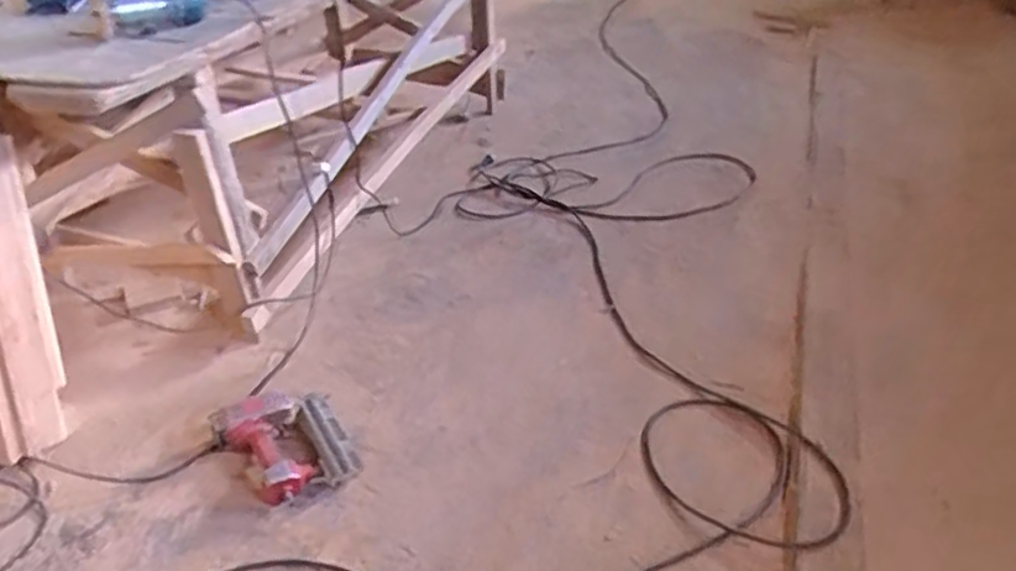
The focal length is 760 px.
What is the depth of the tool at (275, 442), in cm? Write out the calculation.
Edge pixels: (221, 449), (325, 398)
Real span across the view: about 22.7 cm
Span in the image = sqrt((325 - 221)^2 + (449 - 398)^2) = 116 px
Distance from the camera = focal length * real span / span in the image = 760 * 22.7 / 116 = 148.7 cm
